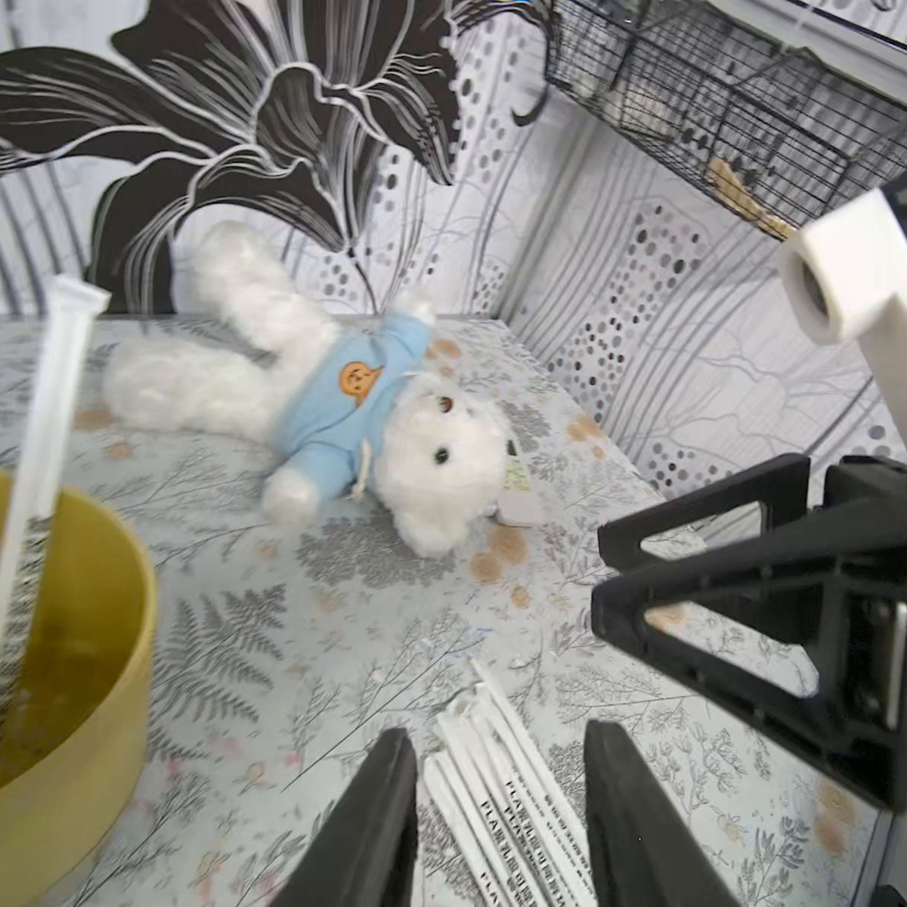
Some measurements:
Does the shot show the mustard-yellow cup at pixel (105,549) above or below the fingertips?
Above.
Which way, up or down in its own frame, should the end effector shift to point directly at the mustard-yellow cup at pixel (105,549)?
Down.
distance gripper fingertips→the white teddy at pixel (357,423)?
33.6cm.
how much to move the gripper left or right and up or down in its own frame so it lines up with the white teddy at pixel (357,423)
10.8cm to the left; 7.3cm down.
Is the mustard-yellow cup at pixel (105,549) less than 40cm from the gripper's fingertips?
Yes.
